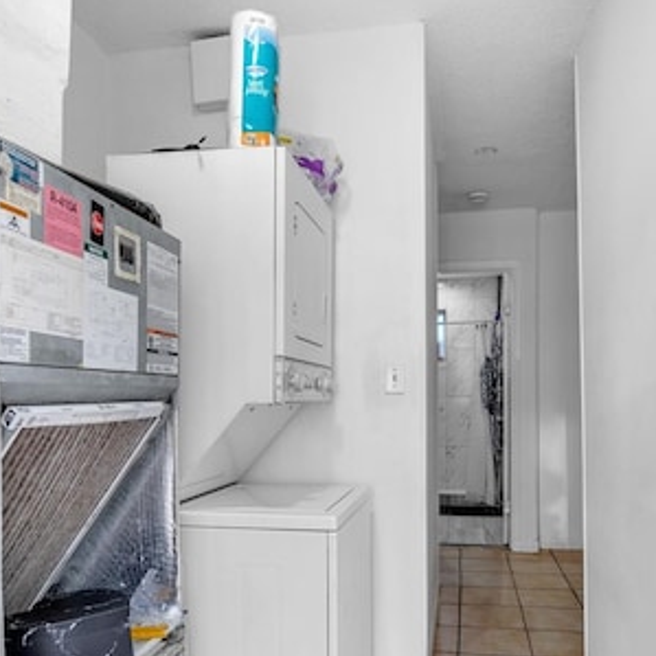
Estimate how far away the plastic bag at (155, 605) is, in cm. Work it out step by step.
Edges: (154, 568), (154, 640)
Actual span ≈ 17.3 cm
Apparent span = 640 - 568 = 72 px
Focal length ≈ 670 px
Distance from the camera = focal length × actual span / apparent span = 670 × 17.3 / 72 = 161.0 cm
